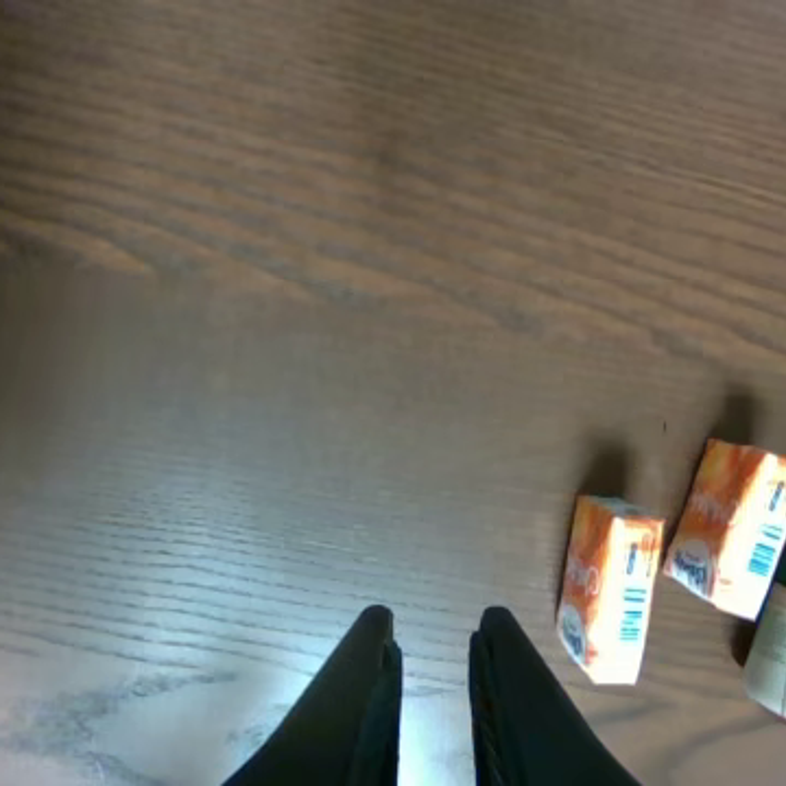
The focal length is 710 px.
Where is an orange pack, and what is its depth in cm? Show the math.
Location: (752, 481)
Opposite edges: (708, 599), (761, 451)
Apparent size = sqrt((761 - 708)^2 + (599 - 451)^2) = 157 px
Physical size ≈ 7.1 cm
Depth = focal length * physical size / apparent size = 710 * 7.1 / 157 = 32.1 cm
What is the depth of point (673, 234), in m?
0.357
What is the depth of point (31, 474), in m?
0.319
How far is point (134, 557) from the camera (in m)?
0.328
